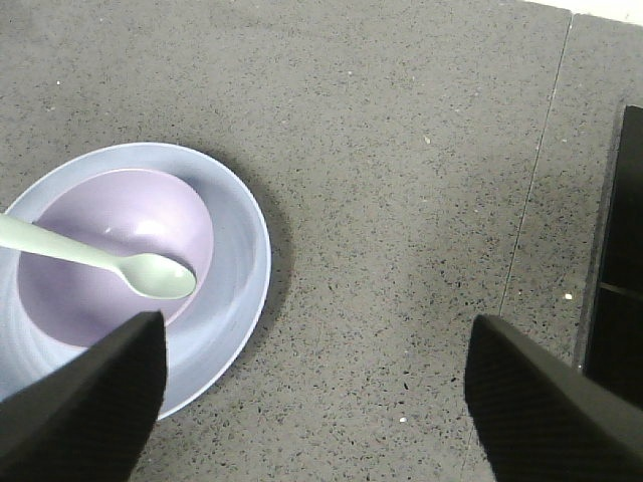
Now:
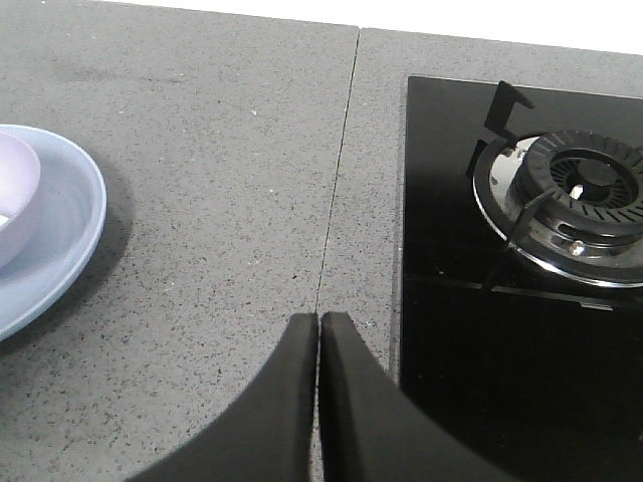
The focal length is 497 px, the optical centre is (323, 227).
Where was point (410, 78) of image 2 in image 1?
[629, 109]
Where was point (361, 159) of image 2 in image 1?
[548, 226]
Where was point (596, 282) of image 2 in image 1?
out of view
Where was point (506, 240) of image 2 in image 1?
out of view
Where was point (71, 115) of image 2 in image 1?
[235, 120]
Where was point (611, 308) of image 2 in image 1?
out of view
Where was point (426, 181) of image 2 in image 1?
[627, 276]
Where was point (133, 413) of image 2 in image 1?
out of view
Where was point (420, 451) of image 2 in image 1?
on the gripper
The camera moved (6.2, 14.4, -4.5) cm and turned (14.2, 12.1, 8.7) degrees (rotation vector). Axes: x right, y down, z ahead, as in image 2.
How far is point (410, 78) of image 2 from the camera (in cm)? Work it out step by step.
Same point in image 1: (629, 109)
Lens distortion: small
Without the rotation = (629, 109) rotated by (-14.2, -12.1, -8.7) degrees = (482, 208)
Shift in y = 208 - 78 = 130 px
Pixels from centre = 208 - 227 = -19 px
Depth = (focal length * move down - pixels from centre * move ahead) / shift = (497 * 14.4 - (-19) * (-4.5)) / 130 = (7156.8 - 85.5) / 130 = 7071.3 / 130 = 54.4 cm
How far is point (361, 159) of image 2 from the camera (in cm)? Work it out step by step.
Same point in image 1: (548, 226)
Lens distortion: small
Without the rotation = (548, 226) rotated by (-14.2, -12.1, -8.7) degrees = (441, 322)
Shift in y = 322 - 159 = 163 px
Pixels from centre = 322 - 227 = 95 px
Depth = (focal length * move down - pixels from centre * move ahead) / shift = (497 * 14.4 - 95 * (-4.5)) / 163 = (7156.8 - (-427.5)) / 163 = 7584.3 / 163 = 46.5 cm
